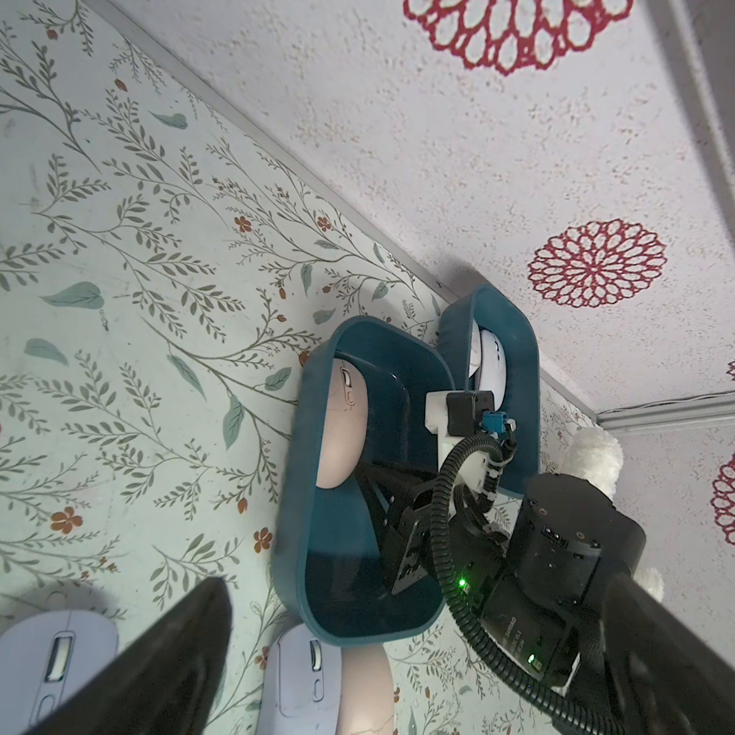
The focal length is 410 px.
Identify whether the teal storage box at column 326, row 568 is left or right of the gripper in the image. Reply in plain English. I'm going with left.
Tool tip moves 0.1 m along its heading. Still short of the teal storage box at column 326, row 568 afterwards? yep
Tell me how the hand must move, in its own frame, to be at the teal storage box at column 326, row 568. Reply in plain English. The gripper should go 0.086 m to the left, 0.229 m down and 0.188 m forward.
